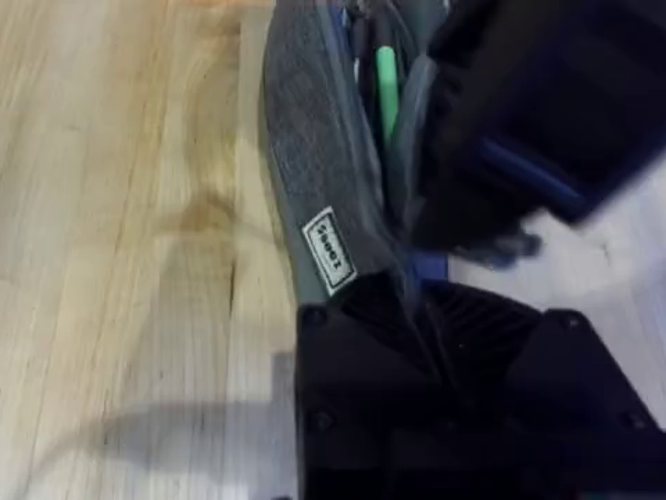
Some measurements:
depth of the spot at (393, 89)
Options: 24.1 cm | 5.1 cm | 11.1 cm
24.1 cm
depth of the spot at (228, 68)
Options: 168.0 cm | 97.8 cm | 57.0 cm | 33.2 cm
33.2 cm
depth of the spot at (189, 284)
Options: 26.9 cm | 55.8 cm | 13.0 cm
26.9 cm
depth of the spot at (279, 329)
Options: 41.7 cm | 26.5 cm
26.5 cm
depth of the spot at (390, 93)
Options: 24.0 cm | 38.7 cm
24.0 cm
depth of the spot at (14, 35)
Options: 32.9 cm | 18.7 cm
32.9 cm
